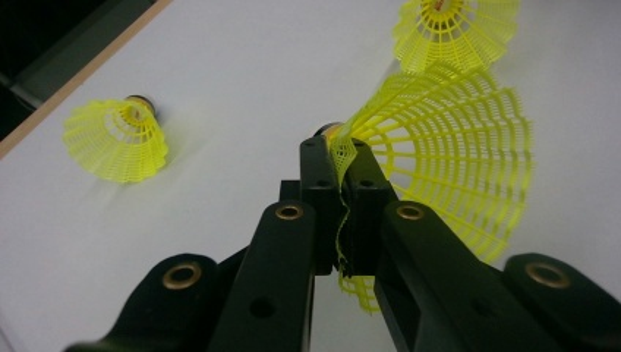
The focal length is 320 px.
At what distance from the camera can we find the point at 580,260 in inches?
4.98

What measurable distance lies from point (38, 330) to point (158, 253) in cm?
8.5

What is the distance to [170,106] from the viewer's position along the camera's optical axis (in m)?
0.284

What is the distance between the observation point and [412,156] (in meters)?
0.157

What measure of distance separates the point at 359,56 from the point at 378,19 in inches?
1.75

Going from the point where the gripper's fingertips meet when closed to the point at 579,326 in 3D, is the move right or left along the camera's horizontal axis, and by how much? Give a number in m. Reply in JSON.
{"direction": "right", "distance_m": 0.032}

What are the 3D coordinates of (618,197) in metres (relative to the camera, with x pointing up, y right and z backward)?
(-0.009, 0.132, -0.134)

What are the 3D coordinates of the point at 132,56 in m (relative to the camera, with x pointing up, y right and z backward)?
(0.139, -0.207, -0.369)

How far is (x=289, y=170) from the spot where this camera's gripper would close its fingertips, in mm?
90

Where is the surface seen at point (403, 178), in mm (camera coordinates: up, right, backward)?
(-2, 49, -164)

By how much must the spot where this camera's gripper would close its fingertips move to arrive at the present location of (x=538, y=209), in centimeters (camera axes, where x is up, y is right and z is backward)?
(-0.9, 9.2, -2.9)

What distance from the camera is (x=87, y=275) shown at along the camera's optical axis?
206mm

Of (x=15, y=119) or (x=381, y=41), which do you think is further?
(x=15, y=119)

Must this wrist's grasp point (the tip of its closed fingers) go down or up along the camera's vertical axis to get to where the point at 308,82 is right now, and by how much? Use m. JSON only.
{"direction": "up", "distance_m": 0.077}

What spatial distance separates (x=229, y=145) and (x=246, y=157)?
0.022 metres

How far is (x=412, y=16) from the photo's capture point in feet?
0.629

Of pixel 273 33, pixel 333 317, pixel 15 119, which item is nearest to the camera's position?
pixel 333 317

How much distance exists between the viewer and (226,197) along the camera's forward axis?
0.669 feet

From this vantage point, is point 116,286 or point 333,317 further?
point 116,286

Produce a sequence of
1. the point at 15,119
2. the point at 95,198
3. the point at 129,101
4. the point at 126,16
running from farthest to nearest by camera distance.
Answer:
the point at 126,16 > the point at 15,119 > the point at 95,198 > the point at 129,101

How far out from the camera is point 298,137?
212 mm

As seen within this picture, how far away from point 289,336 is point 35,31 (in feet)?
6.172

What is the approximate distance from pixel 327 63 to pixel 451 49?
3.50 inches

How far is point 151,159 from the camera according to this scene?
242mm

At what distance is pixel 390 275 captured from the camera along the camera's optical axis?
0.264 ft

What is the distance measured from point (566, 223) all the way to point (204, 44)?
33.1 centimetres
